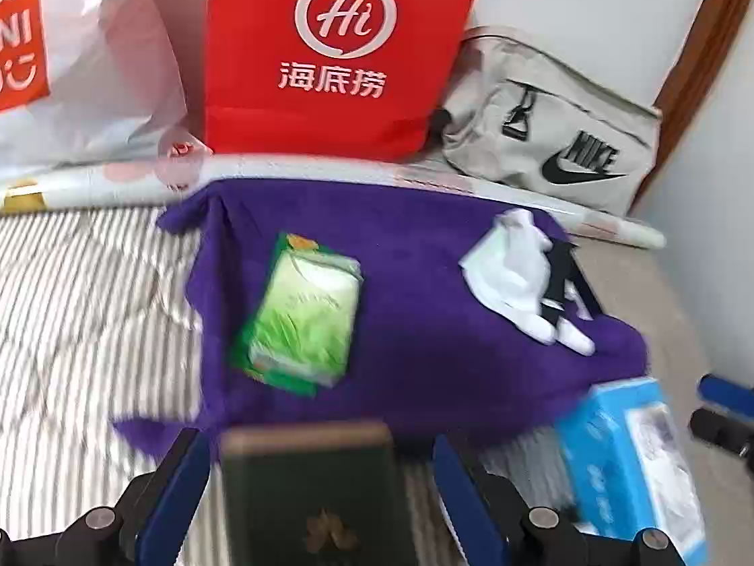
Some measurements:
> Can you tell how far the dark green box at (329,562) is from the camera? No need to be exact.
~15 centimeters.
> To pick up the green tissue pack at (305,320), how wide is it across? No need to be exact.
~6 centimeters.
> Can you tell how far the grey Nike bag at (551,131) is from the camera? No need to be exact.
~36 centimeters.
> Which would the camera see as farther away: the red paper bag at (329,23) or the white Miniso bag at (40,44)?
The red paper bag.
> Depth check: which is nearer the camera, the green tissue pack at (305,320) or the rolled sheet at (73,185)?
The green tissue pack.
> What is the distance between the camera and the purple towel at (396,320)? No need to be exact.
~29 centimeters.
